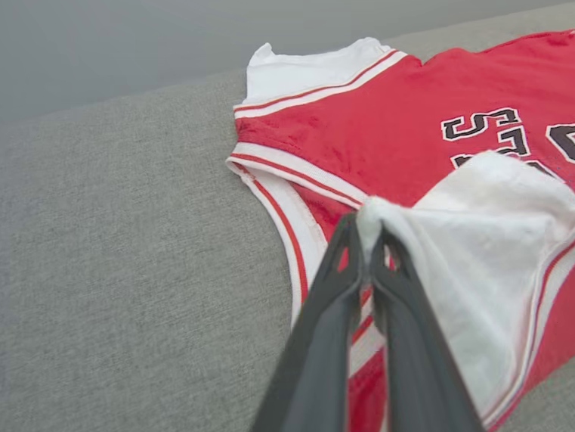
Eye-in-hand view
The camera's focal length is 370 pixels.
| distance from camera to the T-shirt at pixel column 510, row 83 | 28 centimeters. |
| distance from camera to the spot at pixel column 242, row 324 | 20 centimeters. |
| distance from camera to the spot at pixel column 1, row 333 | 21 centimeters. |
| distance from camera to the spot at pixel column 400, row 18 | 60 centimeters. |
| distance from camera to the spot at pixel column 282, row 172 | 24 centimeters. |
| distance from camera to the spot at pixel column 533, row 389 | 16 centimeters. |
